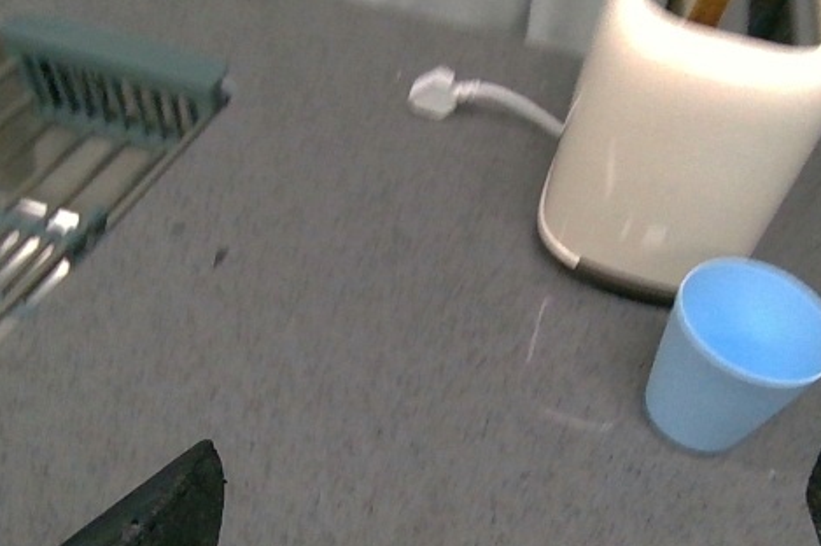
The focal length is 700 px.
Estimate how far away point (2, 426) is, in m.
0.355
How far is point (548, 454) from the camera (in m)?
0.373
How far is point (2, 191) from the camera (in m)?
0.525
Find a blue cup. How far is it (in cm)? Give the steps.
Position in the image: (751, 336)
Opposite edges: (715, 450), (776, 267)
Apparent size = sqrt((776 - 715)^2 + (450 - 267)^2) = 193 px
Physical size ≈ 10.0 cm
Depth = focal length * physical size / apparent size = 700 * 10.0 / 193 = 36.3 cm
